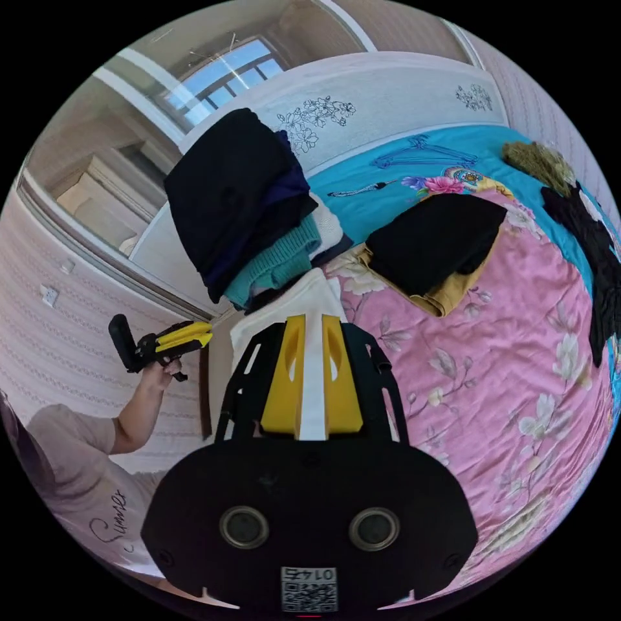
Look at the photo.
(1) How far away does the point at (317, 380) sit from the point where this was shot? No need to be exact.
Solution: 367mm.
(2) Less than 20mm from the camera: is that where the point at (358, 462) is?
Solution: No.
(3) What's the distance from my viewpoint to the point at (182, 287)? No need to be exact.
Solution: 1541mm.
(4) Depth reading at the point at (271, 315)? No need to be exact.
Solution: 489mm.
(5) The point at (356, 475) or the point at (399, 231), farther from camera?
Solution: The point at (399, 231).
